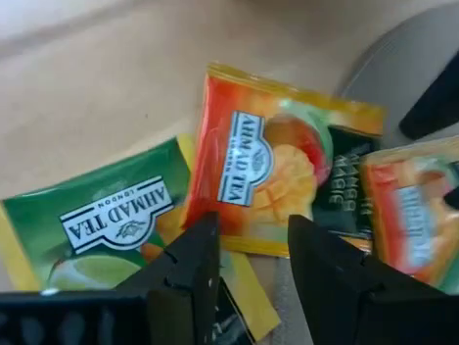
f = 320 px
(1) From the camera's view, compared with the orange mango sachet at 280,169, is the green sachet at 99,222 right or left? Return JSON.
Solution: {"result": "left"}
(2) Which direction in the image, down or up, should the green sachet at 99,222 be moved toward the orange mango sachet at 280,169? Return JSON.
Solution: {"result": "up"}
